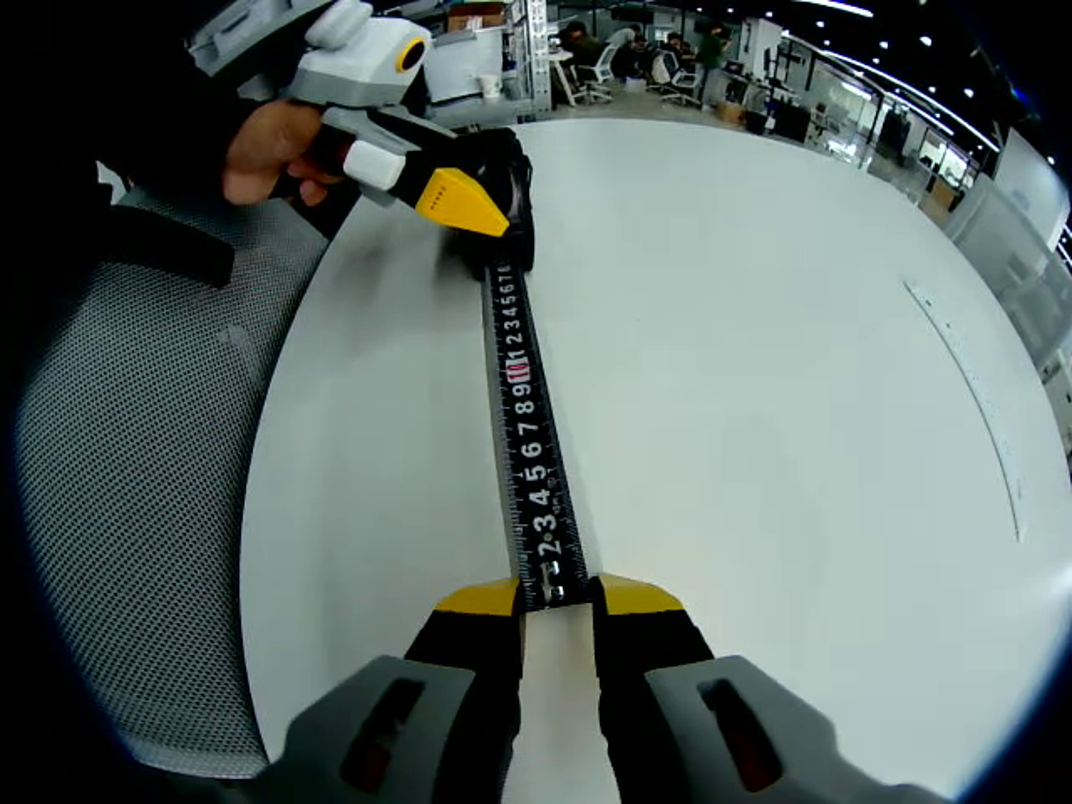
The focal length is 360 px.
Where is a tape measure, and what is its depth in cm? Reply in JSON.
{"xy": [538, 506], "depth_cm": 12.8}
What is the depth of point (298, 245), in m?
0.25
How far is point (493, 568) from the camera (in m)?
0.13
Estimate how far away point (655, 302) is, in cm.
19.5
